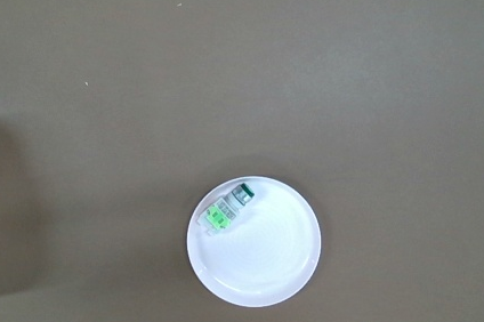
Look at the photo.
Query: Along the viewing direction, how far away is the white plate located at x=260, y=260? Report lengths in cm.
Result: 62.6 cm
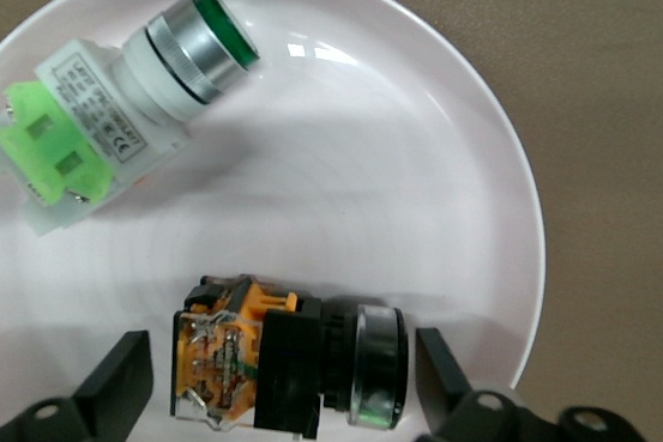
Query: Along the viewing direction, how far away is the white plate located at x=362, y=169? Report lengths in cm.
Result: 14.7 cm
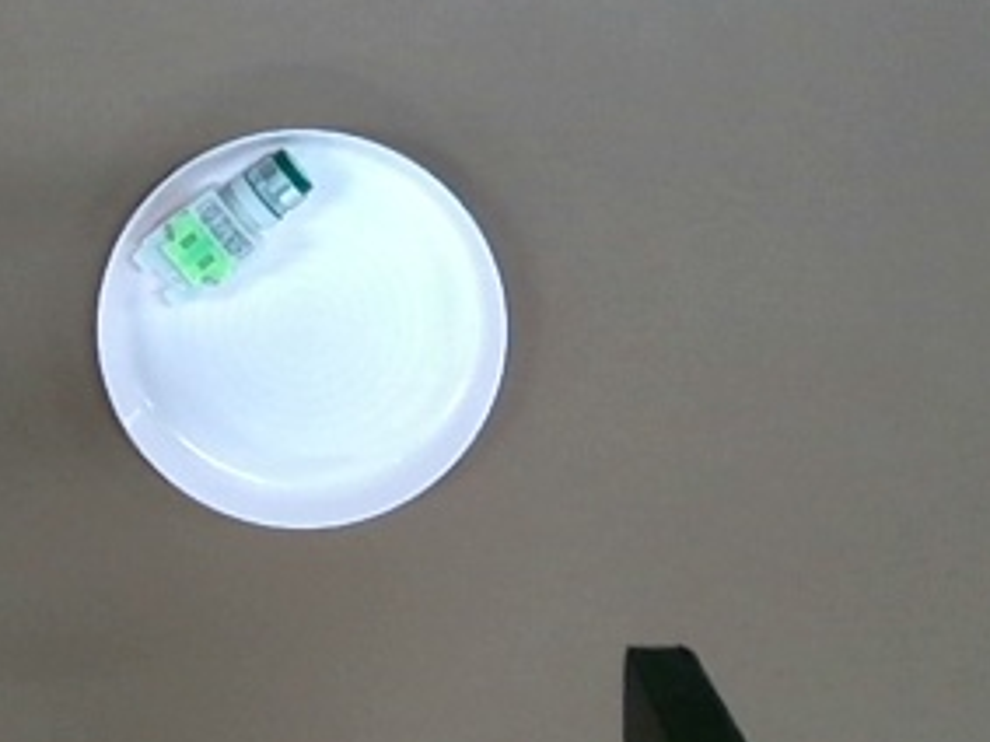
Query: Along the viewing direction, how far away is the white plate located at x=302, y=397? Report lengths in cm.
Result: 63.0 cm
